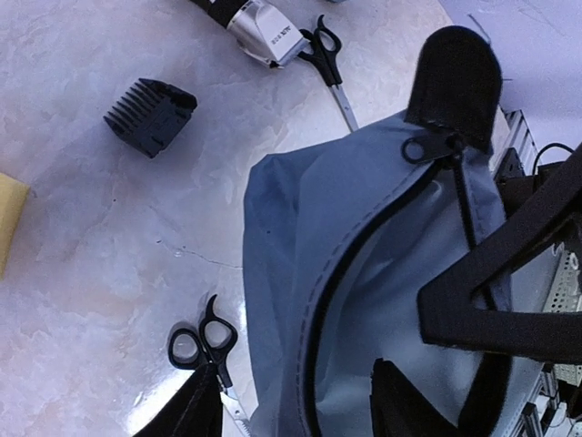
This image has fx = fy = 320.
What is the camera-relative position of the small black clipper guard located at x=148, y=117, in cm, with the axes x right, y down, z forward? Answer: -9.7, -6.9, 19.6
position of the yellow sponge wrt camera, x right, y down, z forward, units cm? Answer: -16.4, -1.7, 13.9
